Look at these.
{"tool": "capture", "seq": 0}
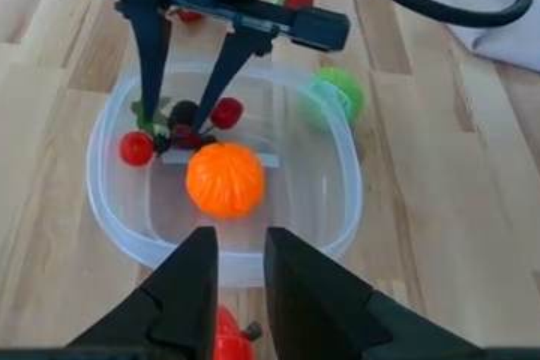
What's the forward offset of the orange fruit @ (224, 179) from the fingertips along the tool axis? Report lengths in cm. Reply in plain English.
Close to 19 centimeters.
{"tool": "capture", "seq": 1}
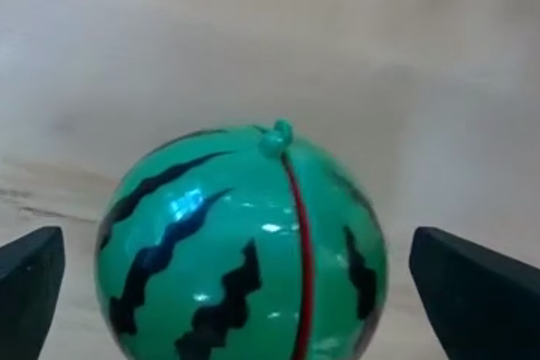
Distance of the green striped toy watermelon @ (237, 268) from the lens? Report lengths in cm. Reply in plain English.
The camera is 8 centimeters from the green striped toy watermelon @ (237, 268).
